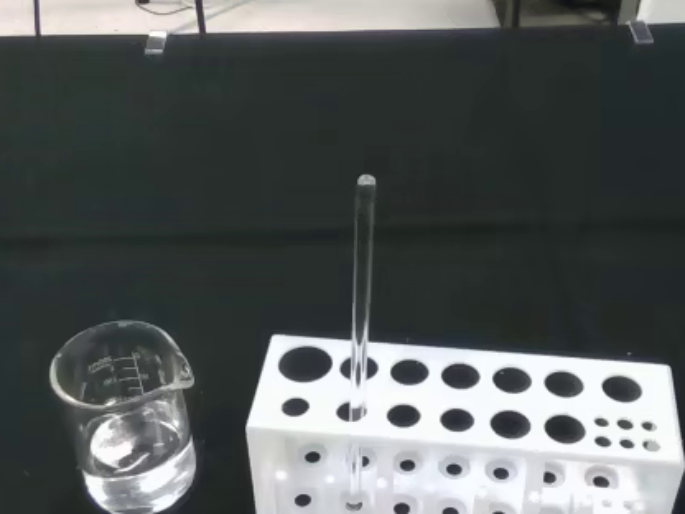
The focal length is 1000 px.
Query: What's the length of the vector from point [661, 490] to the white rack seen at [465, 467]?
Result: 10.1 cm
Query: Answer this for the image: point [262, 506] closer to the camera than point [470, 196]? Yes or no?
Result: yes
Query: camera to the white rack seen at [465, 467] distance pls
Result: 52.7 cm
